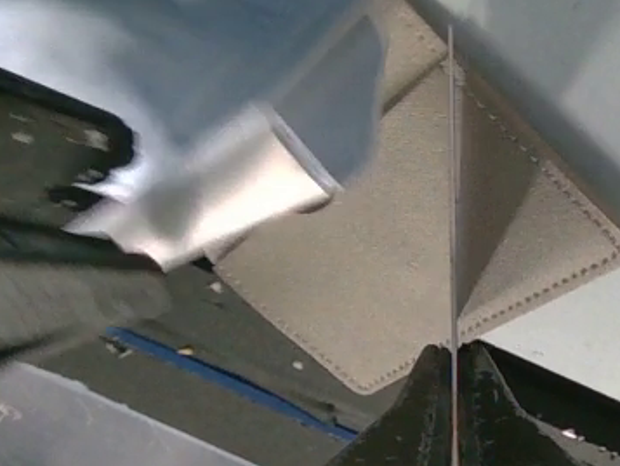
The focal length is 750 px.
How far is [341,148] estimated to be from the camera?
6.31 inches

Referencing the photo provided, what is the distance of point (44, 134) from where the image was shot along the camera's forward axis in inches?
5.62

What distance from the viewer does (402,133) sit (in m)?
0.159

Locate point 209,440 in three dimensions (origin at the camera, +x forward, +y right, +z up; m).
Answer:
(0.320, -0.040, -0.086)

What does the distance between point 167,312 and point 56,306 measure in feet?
0.452

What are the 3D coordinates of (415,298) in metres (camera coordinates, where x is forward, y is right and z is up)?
(0.193, 0.028, -0.017)

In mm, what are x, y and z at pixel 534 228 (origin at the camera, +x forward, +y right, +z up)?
(161, 50, 1)

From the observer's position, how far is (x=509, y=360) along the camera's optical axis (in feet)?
0.676

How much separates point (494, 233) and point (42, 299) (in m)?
0.093

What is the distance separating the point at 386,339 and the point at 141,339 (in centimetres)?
10.5

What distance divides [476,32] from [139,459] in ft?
0.981

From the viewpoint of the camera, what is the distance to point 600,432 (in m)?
0.210

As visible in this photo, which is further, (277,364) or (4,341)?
(277,364)

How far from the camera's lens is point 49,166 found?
149mm

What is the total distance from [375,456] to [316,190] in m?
0.083

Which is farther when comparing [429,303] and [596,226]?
[429,303]

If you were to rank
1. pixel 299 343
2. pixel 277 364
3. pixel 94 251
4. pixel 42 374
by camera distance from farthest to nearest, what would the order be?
pixel 42 374 → pixel 277 364 → pixel 299 343 → pixel 94 251

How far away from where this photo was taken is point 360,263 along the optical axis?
0.193 metres

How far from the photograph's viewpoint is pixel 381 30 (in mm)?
144

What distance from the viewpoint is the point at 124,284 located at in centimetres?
12.6

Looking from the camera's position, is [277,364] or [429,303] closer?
[429,303]

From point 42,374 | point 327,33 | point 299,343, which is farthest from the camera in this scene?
point 42,374

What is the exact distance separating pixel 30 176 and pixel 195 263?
8.7 centimetres
